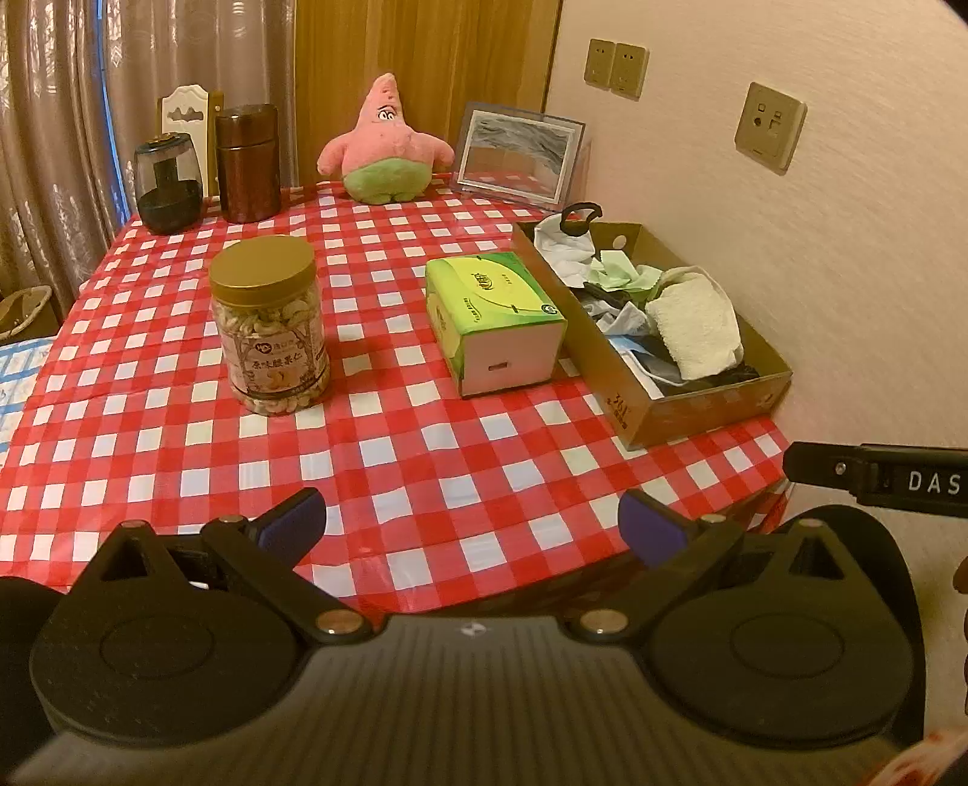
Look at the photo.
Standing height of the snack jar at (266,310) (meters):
0.129
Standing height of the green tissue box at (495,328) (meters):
0.084
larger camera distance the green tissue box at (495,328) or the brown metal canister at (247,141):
brown metal canister
